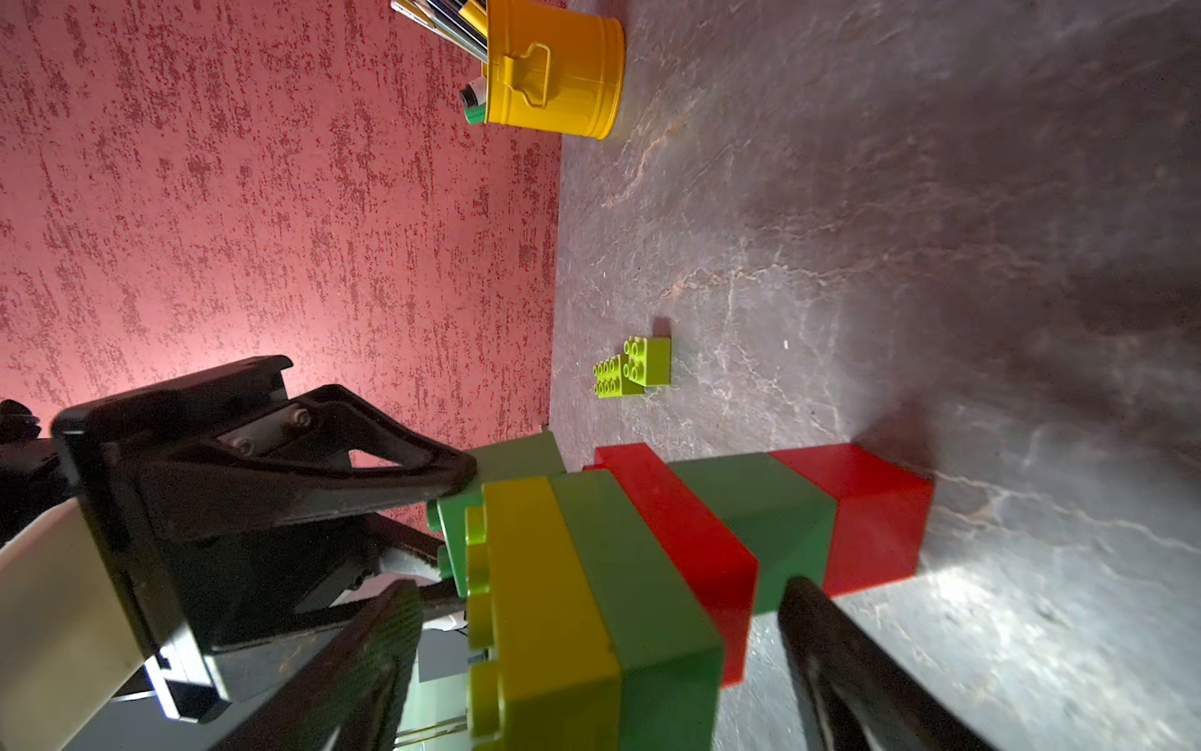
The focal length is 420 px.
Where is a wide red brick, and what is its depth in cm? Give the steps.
Pixel: (676, 521)
Edges: (638, 444), (746, 635)
Span in pixels = sqrt((746 - 638)^2 + (635 - 444)^2) = 219 px
True span ≈ 6.0 cm
Distance from the camera = focal length * true span / span in pixels = 420 * 6.0 / 219 = 11.5 cm
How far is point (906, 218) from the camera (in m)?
0.14
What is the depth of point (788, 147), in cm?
18.5
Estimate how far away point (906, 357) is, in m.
0.14
